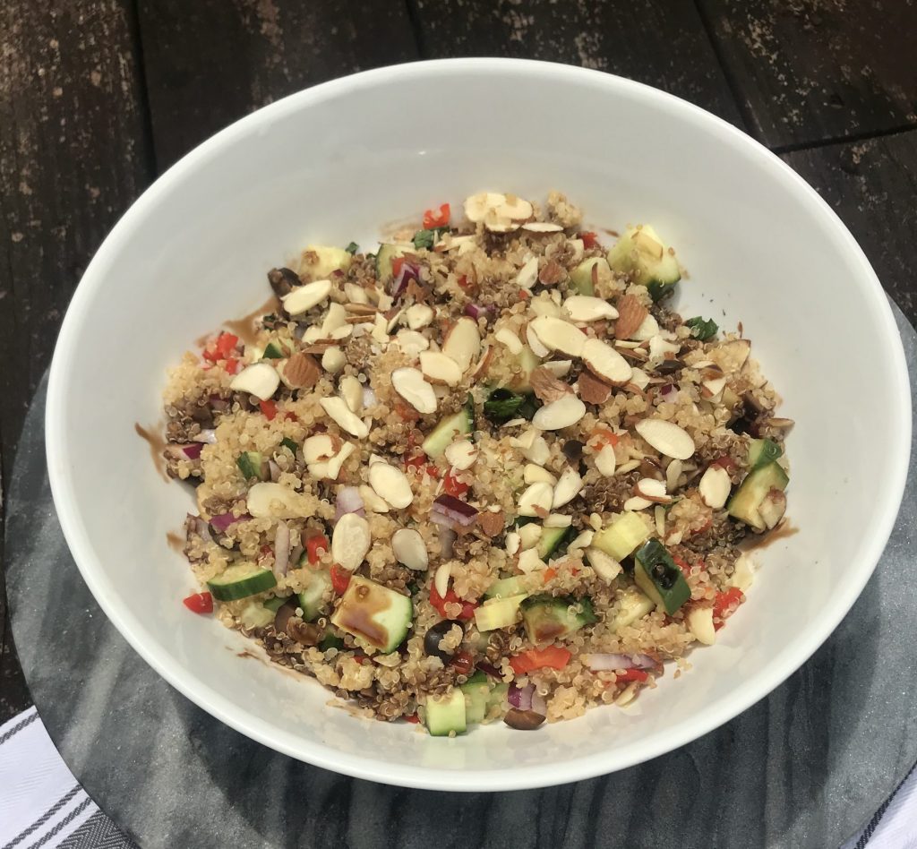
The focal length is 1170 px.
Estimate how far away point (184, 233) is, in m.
0.385
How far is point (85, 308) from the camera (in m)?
0.358
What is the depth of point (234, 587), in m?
0.359
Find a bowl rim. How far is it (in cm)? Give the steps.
Position in the image: (468, 776)
Edge pixels: (51, 475), (905, 417)
Span in pixels = √((905 - 51)² + (475 - 417)²) = 856 px
True span ≈ 25.2 cm
Distance from the camera = focal length · true span / span in pixels = 1170 · 25.2 / 856 = 34.4 cm
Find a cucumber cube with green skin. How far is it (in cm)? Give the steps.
Position in the image: (556, 617)
Edge pixels: (524, 621), (594, 613)
Span in pixels = √((594 - 524)² + (621 - 613)²) = 70 px
True span ≈ 2.1 cm
Distance from the camera = focal length · true span / span in pixels = 1170 · 2.1 / 70 = 35.1 cm
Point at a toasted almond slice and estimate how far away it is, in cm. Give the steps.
Position in the image: (588, 308)
Edge pixels: (564, 305), (617, 312)
Span in pixels = √((617 - 564)² + (312 - 305)²) = 53 px
True span ≈ 1.8 cm
Distance from the camera = focal length · true span / span in pixels = 1170 · 1.8 / 53 = 39.7 cm
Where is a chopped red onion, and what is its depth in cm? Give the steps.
Position in the image: (281, 548)
Edge pixels: (280, 574), (282, 522)
Span in pixels = √((282 - 280)² + (574 - 522)²) = 52 px
True span ≈ 1.6 cm
Distance from the camera = focal length · true span / span in pixels = 1170 · 1.6 / 52 = 36.0 cm
